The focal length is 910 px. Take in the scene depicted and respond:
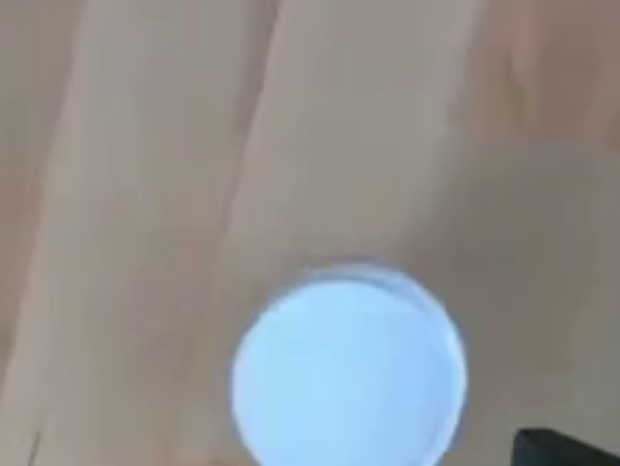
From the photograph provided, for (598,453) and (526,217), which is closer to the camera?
(598,453)

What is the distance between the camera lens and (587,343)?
0.687ft

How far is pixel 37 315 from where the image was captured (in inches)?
8.67

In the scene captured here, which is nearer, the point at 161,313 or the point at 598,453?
the point at 598,453

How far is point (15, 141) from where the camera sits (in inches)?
8.75

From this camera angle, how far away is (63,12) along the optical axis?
222 millimetres

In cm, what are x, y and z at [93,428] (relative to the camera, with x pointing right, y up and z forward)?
(-5.4, -4.8, 21.8)

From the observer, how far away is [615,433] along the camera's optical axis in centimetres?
20.8

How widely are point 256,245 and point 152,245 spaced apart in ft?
0.083

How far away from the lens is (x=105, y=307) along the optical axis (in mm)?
219

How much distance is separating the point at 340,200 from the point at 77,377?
0.252ft

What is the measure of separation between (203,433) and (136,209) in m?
0.057

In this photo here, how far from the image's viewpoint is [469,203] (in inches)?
8.37

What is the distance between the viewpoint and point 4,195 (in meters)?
0.222

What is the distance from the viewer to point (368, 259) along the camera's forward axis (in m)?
0.214

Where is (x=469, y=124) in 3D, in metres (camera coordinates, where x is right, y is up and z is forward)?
(0.034, 0.023, 0.213)

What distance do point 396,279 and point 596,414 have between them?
0.079 meters

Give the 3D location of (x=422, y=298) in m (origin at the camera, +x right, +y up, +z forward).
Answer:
(0.017, -0.011, 0.148)

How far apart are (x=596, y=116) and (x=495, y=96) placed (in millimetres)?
21

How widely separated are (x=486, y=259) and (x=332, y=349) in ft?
0.256
